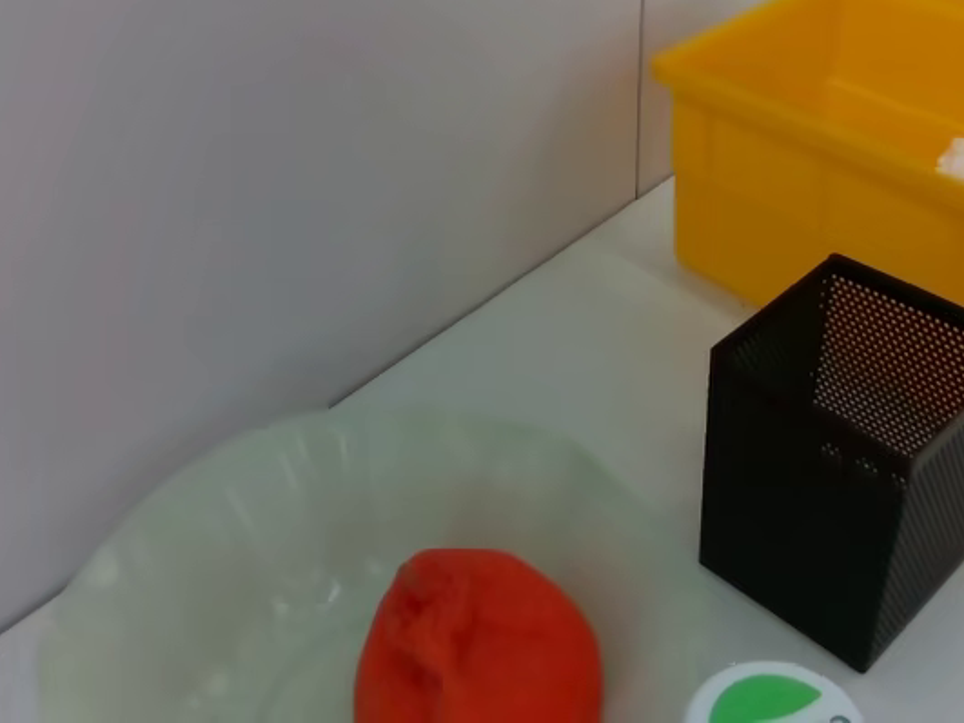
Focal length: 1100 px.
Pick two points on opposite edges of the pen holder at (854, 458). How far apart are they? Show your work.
Real span: about 12.6 cm
Edge pixels: (771, 610), (909, 286)
Span in the image = sqrt((909 - 771)^2 + (610 - 286)^2) = 352 px
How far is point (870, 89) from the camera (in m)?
0.57
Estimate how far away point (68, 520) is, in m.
0.44
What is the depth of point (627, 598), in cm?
38.0
